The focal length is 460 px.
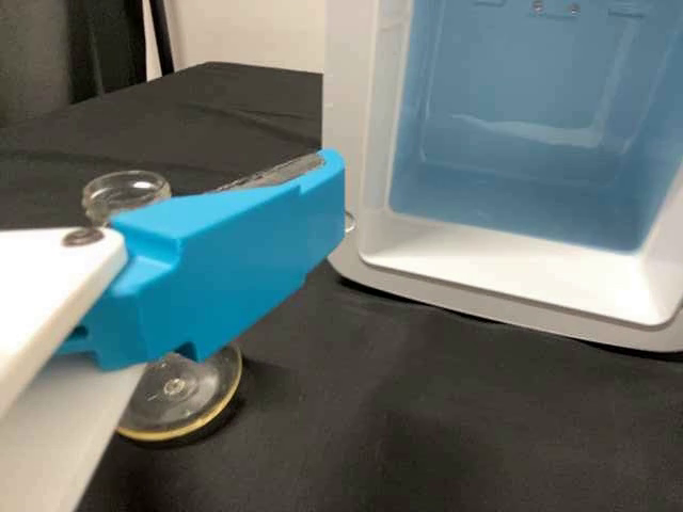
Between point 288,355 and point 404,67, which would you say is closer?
point 288,355

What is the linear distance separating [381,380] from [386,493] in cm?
7.2

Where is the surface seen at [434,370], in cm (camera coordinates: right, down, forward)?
(6.3, 7.4, 30.1)

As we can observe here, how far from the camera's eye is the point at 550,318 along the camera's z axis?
1.061 feet

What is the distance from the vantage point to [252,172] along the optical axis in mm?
559

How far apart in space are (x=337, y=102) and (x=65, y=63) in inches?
35.36

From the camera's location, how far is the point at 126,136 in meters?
0.657

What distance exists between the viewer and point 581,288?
33.1cm

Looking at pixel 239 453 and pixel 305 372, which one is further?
pixel 305 372

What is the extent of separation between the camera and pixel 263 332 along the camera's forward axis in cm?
33.0

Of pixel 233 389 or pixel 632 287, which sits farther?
pixel 632 287

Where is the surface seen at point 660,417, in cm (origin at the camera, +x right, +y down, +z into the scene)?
(18.8, 9.4, 27.3)

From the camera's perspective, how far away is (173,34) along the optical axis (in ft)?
3.617

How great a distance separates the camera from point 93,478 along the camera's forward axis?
0.239m

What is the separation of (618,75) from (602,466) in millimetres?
333

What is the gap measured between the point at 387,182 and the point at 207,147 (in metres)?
0.331

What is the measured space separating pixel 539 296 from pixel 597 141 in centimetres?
20.7

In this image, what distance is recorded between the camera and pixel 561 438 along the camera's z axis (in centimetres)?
26.1

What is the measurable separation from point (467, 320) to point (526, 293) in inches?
1.76

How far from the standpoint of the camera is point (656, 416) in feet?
0.898

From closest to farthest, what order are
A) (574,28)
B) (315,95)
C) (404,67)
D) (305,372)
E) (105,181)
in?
(105,181) → (305,372) → (404,67) → (574,28) → (315,95)

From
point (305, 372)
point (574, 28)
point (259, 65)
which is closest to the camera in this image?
point (305, 372)

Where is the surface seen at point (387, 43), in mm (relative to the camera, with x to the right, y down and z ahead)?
(33, -139, 304)
